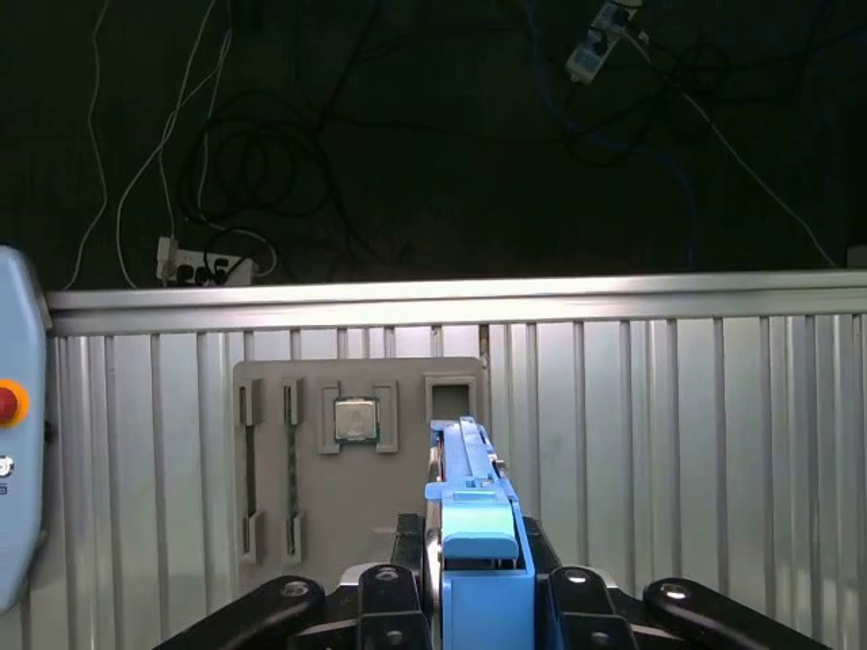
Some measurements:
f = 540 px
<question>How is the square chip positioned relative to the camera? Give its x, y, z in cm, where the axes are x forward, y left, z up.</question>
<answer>[43.4, 6.3, -7.3]</answer>
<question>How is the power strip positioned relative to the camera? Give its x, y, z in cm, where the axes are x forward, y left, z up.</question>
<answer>[127.5, 55.9, 15.5]</answer>
